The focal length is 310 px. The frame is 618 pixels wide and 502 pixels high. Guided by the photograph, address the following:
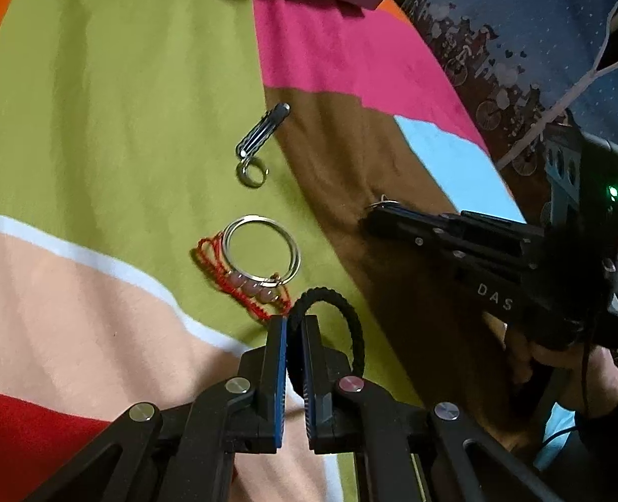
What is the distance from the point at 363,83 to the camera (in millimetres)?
264

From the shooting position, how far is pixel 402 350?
17.9 centimetres

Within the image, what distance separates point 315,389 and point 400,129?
0.270 metres

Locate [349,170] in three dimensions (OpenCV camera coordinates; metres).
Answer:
(0.031, -0.059, 0.223)

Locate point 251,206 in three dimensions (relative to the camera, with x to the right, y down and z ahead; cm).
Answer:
(-3.5, -2.7, 18.3)

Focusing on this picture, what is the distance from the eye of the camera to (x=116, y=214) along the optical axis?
0.379ft

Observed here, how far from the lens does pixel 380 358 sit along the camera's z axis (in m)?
0.174

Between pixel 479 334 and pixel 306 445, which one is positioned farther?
pixel 479 334

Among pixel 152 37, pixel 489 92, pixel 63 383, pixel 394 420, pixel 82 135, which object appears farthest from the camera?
pixel 489 92

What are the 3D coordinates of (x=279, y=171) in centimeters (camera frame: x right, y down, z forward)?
(-2.0, -5.4, 20.5)

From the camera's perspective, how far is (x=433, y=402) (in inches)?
6.69

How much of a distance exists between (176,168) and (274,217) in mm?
67

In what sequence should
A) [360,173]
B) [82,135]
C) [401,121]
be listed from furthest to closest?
[401,121]
[360,173]
[82,135]

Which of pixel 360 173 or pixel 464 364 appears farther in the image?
pixel 360 173

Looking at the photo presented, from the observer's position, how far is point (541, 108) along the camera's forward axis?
620 mm

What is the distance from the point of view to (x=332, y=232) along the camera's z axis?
20.0 centimetres

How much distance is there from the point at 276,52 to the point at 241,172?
0.123 m

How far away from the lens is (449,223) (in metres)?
0.189

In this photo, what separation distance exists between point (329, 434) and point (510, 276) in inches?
5.24

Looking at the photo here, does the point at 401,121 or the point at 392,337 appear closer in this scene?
the point at 392,337

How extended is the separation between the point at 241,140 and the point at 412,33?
0.327 m

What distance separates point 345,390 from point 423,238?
12.7 cm

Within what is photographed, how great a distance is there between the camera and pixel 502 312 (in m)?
0.132
